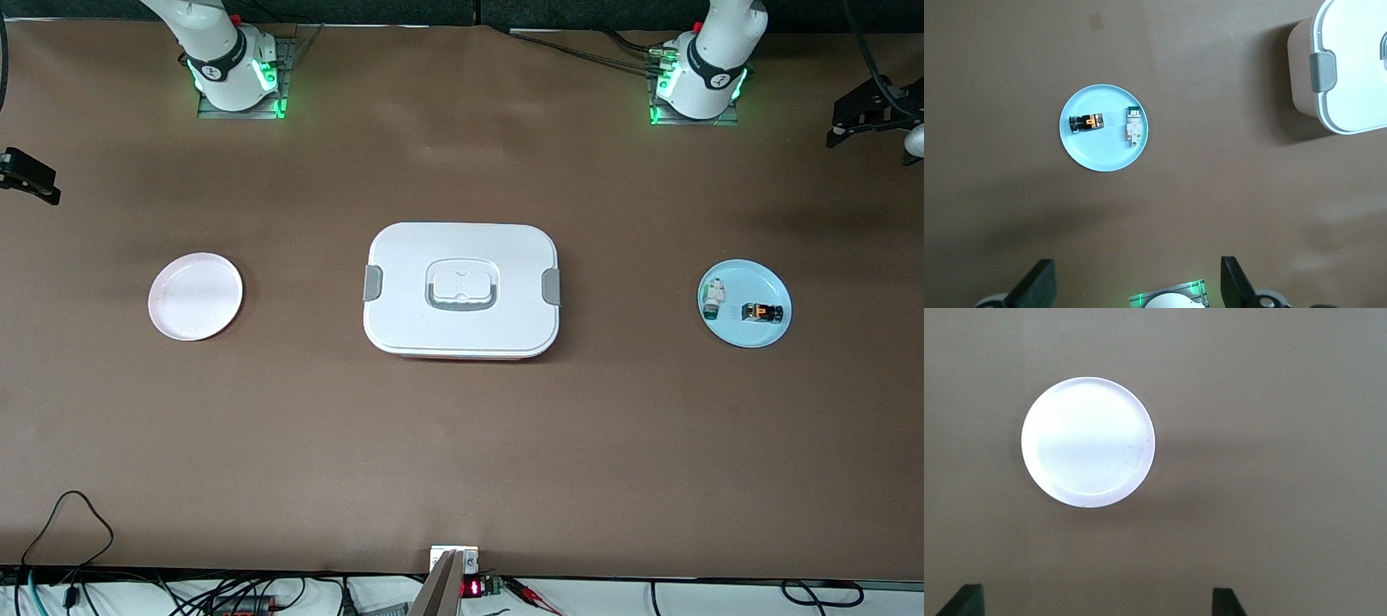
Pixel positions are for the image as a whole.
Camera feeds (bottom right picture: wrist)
claw tip to the pink plate near column 1088, row 440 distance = 40.5 cm.
